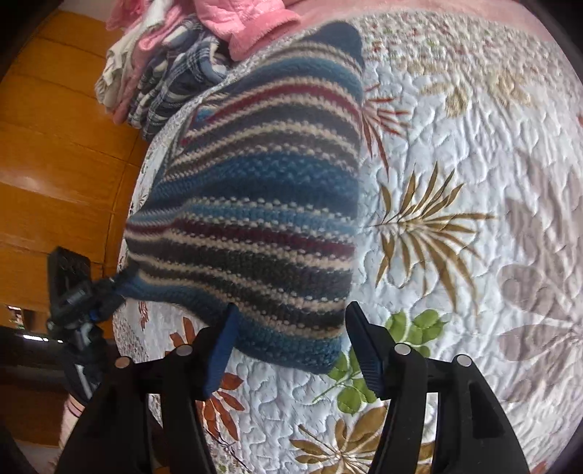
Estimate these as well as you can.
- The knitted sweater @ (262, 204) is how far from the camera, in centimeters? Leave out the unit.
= 12.3
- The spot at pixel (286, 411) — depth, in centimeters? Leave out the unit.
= 15.9
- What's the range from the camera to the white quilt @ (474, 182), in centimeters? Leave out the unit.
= 11.2
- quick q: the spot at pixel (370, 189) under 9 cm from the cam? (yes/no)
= No
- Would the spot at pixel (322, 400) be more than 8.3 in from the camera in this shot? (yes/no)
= No
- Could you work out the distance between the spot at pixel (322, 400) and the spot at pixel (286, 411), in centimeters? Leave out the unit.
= 3.9
